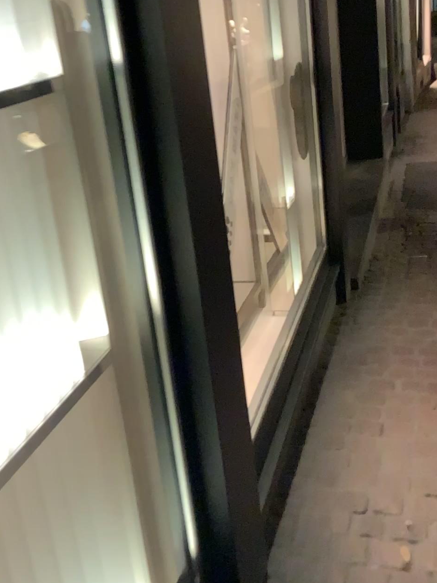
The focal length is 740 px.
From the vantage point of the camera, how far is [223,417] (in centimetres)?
171

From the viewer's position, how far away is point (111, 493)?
227cm

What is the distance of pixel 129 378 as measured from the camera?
1.57 metres

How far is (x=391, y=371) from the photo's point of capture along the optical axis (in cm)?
297

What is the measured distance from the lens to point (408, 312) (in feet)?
11.6

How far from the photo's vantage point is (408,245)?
4533 millimetres

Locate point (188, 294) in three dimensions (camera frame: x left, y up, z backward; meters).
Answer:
(0.06, -0.01, -1.49)

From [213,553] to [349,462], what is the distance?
0.83 m

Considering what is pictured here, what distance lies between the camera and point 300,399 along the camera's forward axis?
272 cm

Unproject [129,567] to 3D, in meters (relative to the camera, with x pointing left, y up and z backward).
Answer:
(0.25, -0.75, -2.12)

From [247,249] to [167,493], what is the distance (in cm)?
211

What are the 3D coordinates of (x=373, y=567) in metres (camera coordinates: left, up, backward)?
(-0.40, -0.70, -1.94)

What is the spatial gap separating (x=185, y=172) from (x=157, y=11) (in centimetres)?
30

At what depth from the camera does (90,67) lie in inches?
53.6

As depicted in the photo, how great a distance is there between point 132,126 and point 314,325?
1.86m

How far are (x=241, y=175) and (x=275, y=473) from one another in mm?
1650

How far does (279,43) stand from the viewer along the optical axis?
3.33 meters
